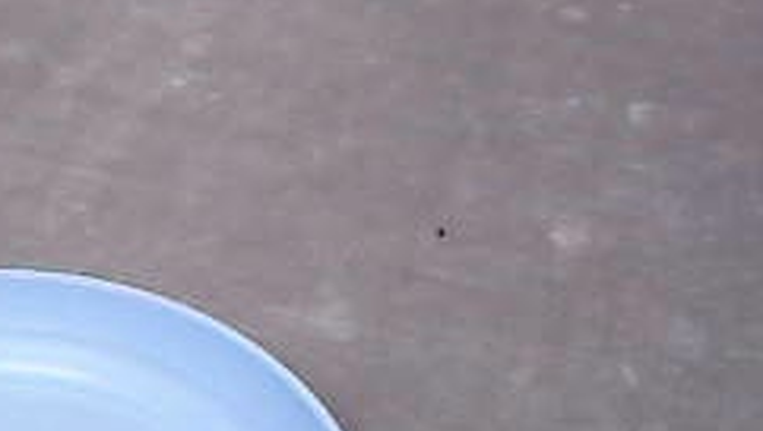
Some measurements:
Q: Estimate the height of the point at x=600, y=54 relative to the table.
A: Approximately 0.0 cm.
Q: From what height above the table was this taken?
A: Approximately 28.3 cm.
